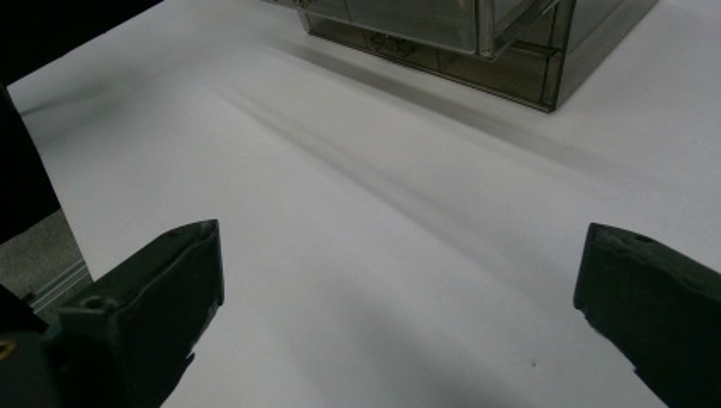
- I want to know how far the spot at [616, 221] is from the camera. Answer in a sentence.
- Relative to the camera, the spot at [616, 221] sits at a depth of 0.159 metres.
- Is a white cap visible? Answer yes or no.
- No.
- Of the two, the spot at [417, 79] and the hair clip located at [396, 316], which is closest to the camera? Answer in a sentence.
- This photo doesn't show any hair clip.
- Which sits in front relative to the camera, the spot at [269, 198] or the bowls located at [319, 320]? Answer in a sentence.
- I'd need a view that shows the bowls, and this one doesn't.
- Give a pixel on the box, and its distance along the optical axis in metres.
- [476, 41], 0.138 metres
